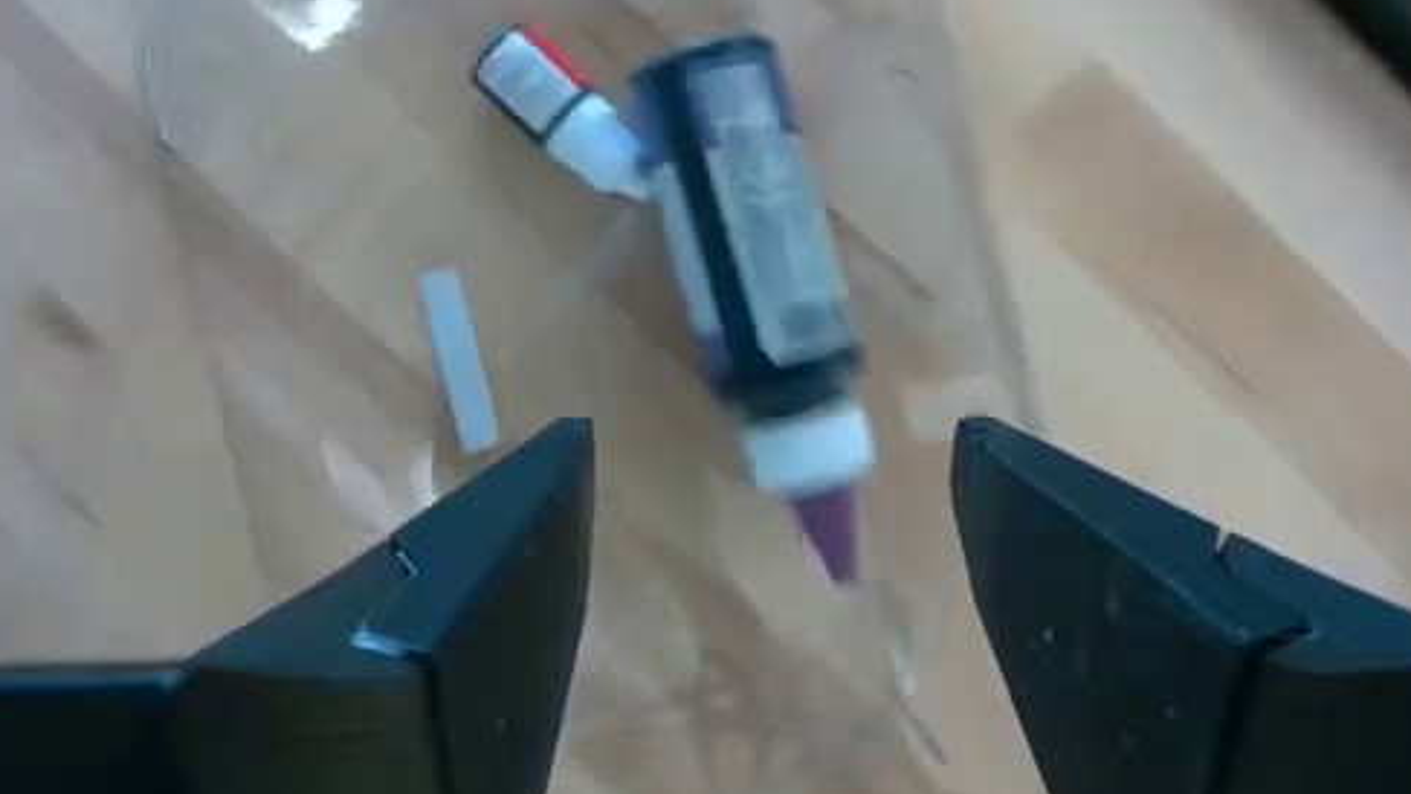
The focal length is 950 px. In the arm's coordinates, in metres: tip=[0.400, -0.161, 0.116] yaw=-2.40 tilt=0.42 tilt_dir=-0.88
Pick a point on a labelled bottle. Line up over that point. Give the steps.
Labelled bottle: pixel (731, 181)
Spot straight below the gripper: (747, 426)
Gap right in the image ≈ -0.004 m
Gap up in the image ≈ 0.050 m
Image right, in the arm's axes = (cos(yaw), sin(yaw)) = (cos(-2.40), sin(-2.40)) = (-0.737, -0.675)
Image up, in the arm's axes = (-sin(yaw), cos(yaw)) = (0.675, -0.737)
Move = gap right · image right + gap up · image up = -0.004 · (-0.737, -0.675) + 0.050 · (0.675, -0.737) = (0.037, -0.034) m
Goal = tip + move = (0.400, -0.161) + (0.037, -0.034) = (0.437, -0.195) m
Length of the move = √(0.037² + (-0.034)²) = 0.050 m
Lined up before the move (within 0.02 m)? 0.050 ≥ 0.02, so no
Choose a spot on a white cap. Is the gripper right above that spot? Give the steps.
White cap: pixel (809, 453)
Spot straight below the gripper: (747, 426)
Gap right in the image ≈ 0.013 m
Gap up in the image ≈ -0.005 m
Image right, in the arm's axes = (cos(yaw), sin(yaw)) = (cos(-2.40), sin(-2.40)) = (-0.737, -0.675)
Image up, in the arm's axes = (-sin(yaw), cos(yaw)) = (0.675, -0.737)
Move = gap right · image right + gap up · image up = 0.013 · (-0.737, -0.675) + (-0.005) · (0.675, -0.737) = (-0.013, -0.005) m
Goal = tip + move = (0.400, -0.161) + (-0.013, -0.005) = (0.387, -0.166) m
Length of the move = √((-0.013)² + (-0.005)²) = 0.014 m
Lined up (within 0.02 m)? 0.014 < 0.02, so yes
